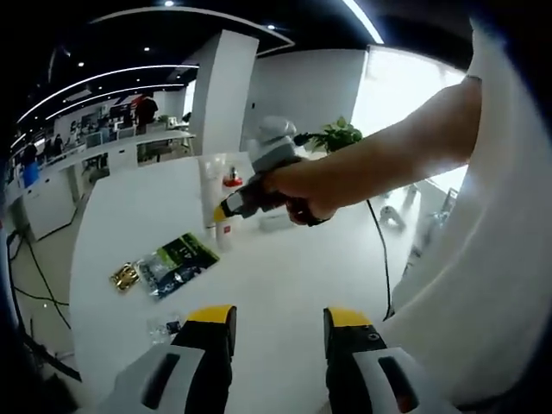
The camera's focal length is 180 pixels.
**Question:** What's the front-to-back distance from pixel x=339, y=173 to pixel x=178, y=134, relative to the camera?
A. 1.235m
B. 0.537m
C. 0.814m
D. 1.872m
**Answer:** D.

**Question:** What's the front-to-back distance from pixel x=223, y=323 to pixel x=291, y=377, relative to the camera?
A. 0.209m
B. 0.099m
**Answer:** B.

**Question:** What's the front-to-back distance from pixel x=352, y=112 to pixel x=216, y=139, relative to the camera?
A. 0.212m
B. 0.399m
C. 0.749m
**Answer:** B.

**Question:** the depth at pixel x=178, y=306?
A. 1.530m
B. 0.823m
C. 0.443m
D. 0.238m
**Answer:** D.

